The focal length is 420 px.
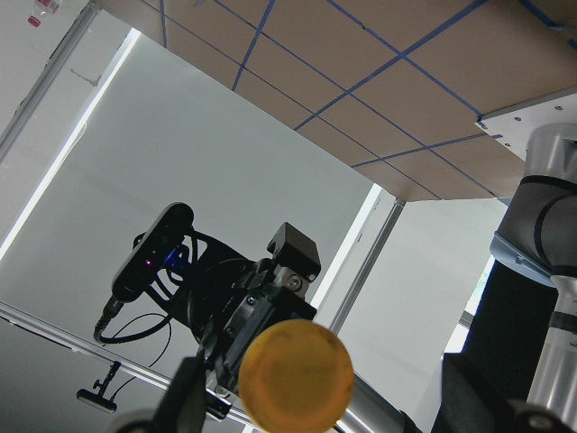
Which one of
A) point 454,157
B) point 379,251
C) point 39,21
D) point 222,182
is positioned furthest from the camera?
point 222,182

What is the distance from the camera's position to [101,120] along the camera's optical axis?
2129mm

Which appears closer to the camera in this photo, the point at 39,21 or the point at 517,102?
the point at 517,102

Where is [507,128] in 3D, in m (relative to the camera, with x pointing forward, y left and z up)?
(0.753, -0.390, 0.158)

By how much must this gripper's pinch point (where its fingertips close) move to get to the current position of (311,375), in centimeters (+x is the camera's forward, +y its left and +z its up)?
(0.2, 0.4, -0.4)

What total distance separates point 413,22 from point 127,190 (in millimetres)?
1876

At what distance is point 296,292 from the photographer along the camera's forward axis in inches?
8.93

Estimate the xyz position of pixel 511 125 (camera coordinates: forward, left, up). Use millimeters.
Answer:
(738, -390, 160)

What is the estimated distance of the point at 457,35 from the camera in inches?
24.31

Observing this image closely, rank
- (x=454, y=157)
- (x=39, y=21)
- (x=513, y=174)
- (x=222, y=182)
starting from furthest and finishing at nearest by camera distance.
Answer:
(x=222, y=182) > (x=39, y=21) > (x=454, y=157) > (x=513, y=174)

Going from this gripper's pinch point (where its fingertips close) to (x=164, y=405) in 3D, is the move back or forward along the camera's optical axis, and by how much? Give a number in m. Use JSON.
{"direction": "back", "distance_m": 0.044}

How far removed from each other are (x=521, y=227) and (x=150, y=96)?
1.982 metres

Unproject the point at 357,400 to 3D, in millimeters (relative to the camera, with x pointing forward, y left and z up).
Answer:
(589, -94, -258)

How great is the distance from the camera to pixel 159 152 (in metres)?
2.210

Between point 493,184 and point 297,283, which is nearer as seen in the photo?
point 297,283

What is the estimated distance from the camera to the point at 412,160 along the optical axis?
113.3 centimetres

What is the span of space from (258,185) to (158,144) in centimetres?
57.3

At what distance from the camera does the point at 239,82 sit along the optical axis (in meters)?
1.260

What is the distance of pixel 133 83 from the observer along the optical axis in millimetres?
2148

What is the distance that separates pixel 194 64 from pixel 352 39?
702 mm

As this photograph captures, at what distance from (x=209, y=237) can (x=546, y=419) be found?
269mm

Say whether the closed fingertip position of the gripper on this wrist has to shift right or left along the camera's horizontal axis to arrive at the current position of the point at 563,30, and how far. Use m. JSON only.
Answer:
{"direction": "right", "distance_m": 0.325}

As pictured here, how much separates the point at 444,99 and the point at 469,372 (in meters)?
0.749

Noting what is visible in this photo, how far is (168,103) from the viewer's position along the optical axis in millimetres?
2197

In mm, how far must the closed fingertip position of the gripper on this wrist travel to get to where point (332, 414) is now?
18

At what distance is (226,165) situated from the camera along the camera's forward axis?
7.547ft

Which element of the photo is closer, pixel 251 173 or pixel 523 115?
pixel 523 115
